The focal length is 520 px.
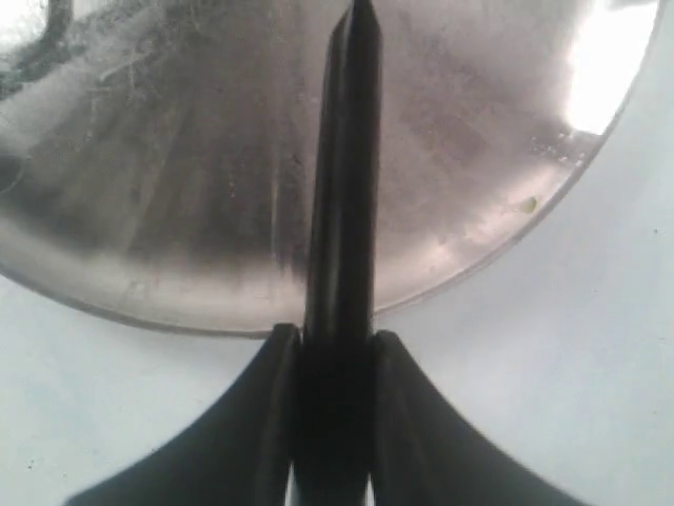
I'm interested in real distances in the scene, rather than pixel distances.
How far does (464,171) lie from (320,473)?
0.349 ft

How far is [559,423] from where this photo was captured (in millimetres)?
201

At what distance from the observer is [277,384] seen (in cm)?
8.5

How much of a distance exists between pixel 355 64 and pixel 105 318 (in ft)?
0.354

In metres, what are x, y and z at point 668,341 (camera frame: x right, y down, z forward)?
(0.133, 0.044, 0.210)

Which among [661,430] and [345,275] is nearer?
[345,275]

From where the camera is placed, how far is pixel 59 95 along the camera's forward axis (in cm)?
14.8

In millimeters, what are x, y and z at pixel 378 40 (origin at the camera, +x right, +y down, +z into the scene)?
(10, -45, 121)

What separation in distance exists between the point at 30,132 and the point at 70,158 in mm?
12

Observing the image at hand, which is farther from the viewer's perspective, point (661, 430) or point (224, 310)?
point (661, 430)

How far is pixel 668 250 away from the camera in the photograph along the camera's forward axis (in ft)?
0.659

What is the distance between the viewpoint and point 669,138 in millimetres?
191

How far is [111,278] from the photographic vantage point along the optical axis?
0.521 ft

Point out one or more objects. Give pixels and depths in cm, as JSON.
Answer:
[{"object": "knife", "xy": [342, 158], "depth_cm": 11.4}]

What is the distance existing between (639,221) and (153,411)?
185 mm

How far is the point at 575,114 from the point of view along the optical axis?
176 millimetres

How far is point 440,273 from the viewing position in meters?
0.175
